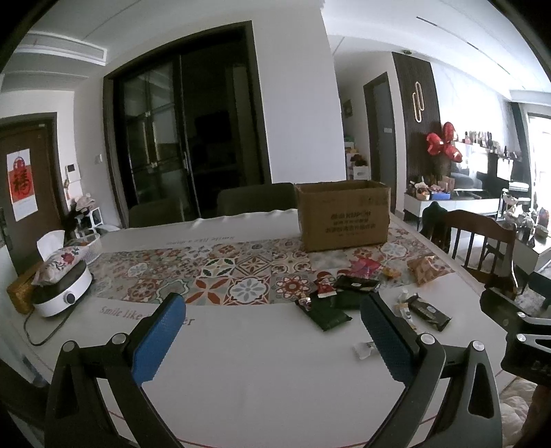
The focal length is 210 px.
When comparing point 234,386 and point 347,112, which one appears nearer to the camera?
point 234,386

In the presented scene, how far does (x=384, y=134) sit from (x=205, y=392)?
142.83 inches

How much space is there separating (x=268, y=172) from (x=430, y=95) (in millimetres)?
2522

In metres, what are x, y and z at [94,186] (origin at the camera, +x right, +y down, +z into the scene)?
(-1.874, -0.507, 1.596)

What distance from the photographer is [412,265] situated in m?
0.384

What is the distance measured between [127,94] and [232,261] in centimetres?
212.4

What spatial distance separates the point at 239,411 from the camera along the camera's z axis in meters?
0.185

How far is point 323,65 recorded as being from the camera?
123.2 centimetres

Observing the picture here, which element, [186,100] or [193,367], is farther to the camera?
[186,100]

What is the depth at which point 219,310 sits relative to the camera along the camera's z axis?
37.0cm

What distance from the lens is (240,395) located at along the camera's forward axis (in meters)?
0.207

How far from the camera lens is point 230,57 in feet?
4.399

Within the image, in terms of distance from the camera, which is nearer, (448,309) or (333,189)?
(448,309)

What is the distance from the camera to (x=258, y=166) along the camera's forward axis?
5.388 ft

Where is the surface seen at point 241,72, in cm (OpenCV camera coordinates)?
(-26.9, -137.9, 140.0)

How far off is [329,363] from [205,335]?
201 millimetres

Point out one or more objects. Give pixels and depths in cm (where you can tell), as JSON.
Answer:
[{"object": "tissue box", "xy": [61, 265]}, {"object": "patterned runner", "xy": [220, 272], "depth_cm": 49.5}]

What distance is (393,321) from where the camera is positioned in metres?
0.076
